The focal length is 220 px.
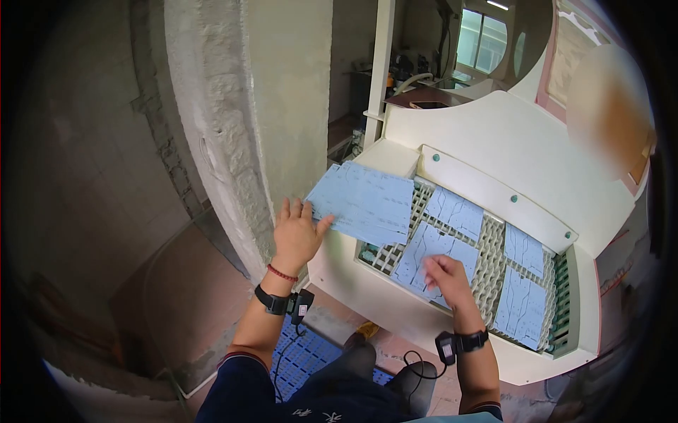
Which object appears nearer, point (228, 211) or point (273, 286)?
point (273, 286)

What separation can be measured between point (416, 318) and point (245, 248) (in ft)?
2.568

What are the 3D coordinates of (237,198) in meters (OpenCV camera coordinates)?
(-0.299, -0.017, 0.631)

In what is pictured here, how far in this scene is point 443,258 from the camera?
1.183ft

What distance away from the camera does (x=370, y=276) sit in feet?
1.567

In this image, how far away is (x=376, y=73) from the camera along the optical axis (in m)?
0.626

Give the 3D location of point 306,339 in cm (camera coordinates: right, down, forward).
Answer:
(-15.8, 78.9, 107.8)

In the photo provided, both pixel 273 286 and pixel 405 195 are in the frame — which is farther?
pixel 405 195

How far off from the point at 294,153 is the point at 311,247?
1.545ft

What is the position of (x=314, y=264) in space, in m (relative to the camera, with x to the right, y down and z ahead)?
(-0.056, 0.188, 0.651)

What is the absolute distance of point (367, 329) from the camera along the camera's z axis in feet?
3.635

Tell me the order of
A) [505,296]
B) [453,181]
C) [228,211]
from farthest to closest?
[228,211], [453,181], [505,296]

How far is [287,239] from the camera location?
1.234 feet

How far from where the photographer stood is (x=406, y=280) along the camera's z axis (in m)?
0.448

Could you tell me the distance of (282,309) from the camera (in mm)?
342

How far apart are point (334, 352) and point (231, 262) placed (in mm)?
977

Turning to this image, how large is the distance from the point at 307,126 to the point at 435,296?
65.6cm

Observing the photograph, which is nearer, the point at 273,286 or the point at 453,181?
the point at 273,286

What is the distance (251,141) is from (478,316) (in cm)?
68.4

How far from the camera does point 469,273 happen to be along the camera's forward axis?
0.452 metres

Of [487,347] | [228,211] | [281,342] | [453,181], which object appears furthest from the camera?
[281,342]

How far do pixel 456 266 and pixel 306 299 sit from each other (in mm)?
275

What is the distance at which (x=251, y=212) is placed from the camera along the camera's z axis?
0.709 m
